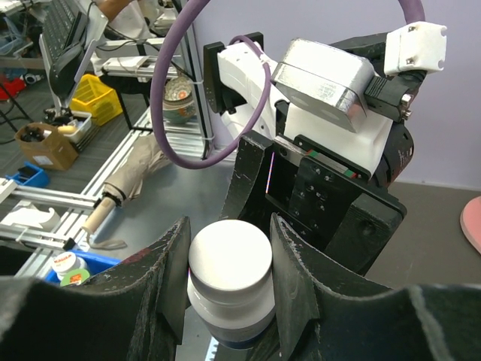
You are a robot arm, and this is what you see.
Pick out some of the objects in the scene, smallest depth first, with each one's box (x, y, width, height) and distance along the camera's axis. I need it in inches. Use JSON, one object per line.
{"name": "white jar", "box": [188, 220, 87, 129], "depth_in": 4.8}
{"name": "black computer mouse", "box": [49, 43, 35, 57], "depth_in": 19.8}
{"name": "white jar", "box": [52, 252, 36, 29], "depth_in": 20.6}
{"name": "black keyboard", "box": [43, 0, 45, 62], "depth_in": 22.6}
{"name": "beige umbrella", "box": [82, 134, 88, 116], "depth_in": 30.7}
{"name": "blue plastic bin", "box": [6, 162, 44, 26], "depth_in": 77.2}
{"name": "cardboard box", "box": [15, 123, 63, 47], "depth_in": 77.9}
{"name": "white plastic container", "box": [64, 111, 28, 33], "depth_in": 82.5}
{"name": "yellow plastic crate", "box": [70, 74, 53, 52], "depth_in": 95.8}

